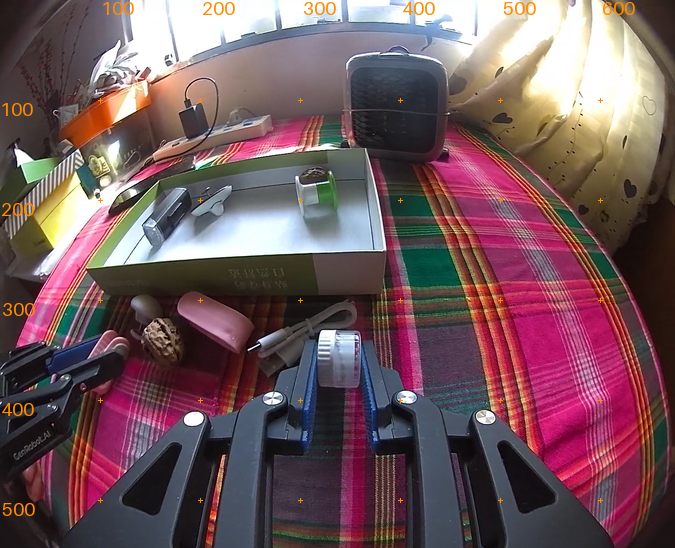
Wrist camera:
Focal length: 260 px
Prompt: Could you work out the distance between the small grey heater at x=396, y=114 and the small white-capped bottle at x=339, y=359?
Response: 25.3cm

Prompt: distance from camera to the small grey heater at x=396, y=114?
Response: 23.0cm

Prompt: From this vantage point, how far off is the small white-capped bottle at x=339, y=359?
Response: 10.7cm

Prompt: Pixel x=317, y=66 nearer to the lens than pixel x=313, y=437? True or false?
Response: false

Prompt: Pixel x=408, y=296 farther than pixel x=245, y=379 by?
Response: 2.7cm

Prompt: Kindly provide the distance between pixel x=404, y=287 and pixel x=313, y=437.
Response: 10.3cm

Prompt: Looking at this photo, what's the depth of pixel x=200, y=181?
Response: 24.3cm

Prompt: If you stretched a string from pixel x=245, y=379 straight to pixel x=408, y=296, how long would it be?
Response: 10.6cm

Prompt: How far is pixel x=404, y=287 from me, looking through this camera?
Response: 15.9cm

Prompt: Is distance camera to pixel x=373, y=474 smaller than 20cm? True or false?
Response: true

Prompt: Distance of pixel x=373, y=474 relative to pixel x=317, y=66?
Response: 62.2cm

